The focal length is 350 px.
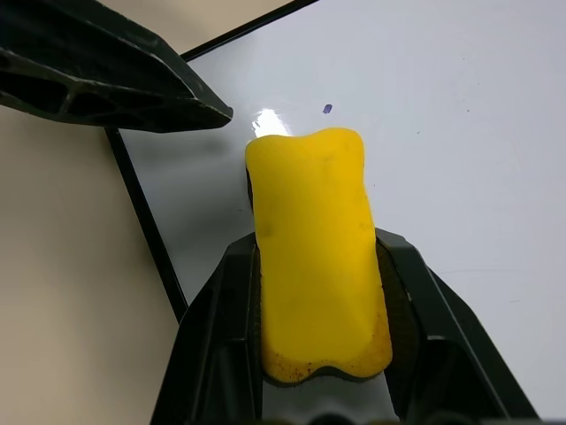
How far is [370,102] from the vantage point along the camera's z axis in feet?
0.41

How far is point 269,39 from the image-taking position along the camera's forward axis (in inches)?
5.16

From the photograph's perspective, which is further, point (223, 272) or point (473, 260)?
point (473, 260)

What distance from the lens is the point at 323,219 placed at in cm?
8.4

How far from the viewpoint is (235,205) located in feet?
0.37

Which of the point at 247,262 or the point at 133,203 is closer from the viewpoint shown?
the point at 247,262

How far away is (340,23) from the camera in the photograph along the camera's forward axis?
0.13m

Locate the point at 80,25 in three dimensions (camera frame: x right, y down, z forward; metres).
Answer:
(-0.037, -0.035, 0.064)

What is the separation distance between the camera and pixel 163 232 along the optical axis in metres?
0.11

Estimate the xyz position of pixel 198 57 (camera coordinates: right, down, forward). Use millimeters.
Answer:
(-30, -58, 129)

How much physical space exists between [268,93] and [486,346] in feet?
0.33

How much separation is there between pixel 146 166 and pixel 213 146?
23mm

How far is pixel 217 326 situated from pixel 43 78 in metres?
0.06

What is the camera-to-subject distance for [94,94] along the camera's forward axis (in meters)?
0.07

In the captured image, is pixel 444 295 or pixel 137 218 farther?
pixel 137 218

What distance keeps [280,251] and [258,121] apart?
0.192ft

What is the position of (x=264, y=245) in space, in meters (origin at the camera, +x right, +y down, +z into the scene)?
(-0.003, 0.008, 0.083)

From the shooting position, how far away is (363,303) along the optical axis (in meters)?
0.08

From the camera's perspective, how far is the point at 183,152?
0.12m

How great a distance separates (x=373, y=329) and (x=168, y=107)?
69 mm
